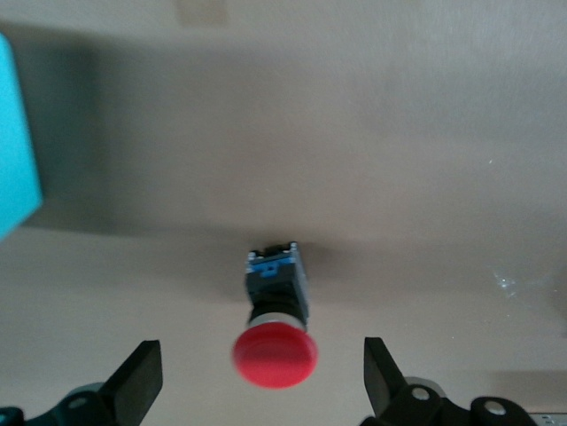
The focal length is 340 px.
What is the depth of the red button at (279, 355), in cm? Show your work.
True span ~ 3.8 cm
Opposite edges: (232, 355), (317, 355)
Span in pixels = 317 - 232 = 85 px
Depth = focal length * true span / span in pixels = 340 * 3.8 / 85 = 15.2 cm
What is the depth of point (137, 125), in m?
0.18
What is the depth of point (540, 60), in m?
0.17
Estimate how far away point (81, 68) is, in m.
0.17
